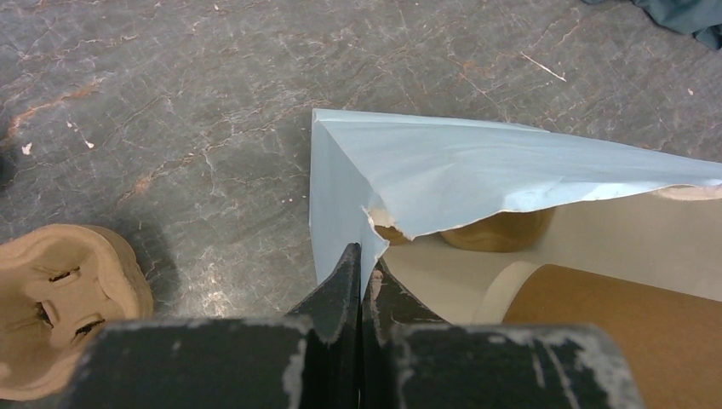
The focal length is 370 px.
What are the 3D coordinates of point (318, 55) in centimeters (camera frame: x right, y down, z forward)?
(-5.0, -15.7, 38.5)

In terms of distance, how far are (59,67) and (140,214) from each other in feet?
0.495

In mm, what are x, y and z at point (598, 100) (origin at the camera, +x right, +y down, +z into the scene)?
(293, -133, 461)

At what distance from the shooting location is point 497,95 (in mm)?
428

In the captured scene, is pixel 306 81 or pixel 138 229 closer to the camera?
pixel 138 229

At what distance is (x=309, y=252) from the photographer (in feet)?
1.187

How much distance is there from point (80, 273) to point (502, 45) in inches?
19.00

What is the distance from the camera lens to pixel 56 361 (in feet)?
0.837

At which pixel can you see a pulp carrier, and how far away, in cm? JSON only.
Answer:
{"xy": [60, 297], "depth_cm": 28.3}

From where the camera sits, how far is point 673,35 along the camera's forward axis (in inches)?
19.74

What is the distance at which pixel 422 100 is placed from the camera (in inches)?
15.99

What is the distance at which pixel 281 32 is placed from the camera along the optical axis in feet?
1.242

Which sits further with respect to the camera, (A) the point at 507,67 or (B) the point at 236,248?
(A) the point at 507,67

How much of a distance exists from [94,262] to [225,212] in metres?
0.108

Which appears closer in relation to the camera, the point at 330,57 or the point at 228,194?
the point at 228,194

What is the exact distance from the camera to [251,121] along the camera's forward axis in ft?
1.189

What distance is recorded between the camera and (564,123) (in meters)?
0.446

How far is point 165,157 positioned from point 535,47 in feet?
1.426
